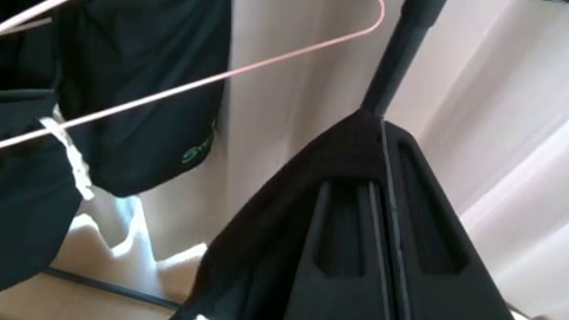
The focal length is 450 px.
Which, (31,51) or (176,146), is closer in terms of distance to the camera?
(31,51)

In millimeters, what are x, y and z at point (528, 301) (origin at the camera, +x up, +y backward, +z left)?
(-334, -991, -574)

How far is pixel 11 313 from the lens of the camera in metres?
1.21

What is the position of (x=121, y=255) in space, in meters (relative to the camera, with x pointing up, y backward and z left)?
(-0.269, -1.323, 0.450)

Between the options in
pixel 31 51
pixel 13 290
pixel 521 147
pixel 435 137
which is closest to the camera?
pixel 31 51

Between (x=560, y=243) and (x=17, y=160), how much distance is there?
0.85m

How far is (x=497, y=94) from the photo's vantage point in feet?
1.95

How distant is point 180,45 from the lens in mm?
547

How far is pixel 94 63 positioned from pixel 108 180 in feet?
0.80

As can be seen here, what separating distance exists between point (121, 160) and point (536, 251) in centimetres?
75.0

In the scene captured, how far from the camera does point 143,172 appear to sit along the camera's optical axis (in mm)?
714

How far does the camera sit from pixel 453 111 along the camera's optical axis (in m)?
0.67

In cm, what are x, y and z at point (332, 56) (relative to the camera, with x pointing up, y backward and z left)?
(14.8, -64.0, -7.2)

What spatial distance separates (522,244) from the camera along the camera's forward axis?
0.81m

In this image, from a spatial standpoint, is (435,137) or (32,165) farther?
(435,137)

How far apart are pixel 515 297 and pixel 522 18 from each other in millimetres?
729

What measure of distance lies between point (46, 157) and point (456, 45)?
52.7 cm

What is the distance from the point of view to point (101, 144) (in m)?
0.60

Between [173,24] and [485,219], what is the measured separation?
628 millimetres

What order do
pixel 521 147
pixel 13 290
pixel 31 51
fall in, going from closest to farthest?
pixel 31 51
pixel 521 147
pixel 13 290

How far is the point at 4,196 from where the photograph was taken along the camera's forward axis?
1.823ft

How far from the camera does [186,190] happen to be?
1048 millimetres
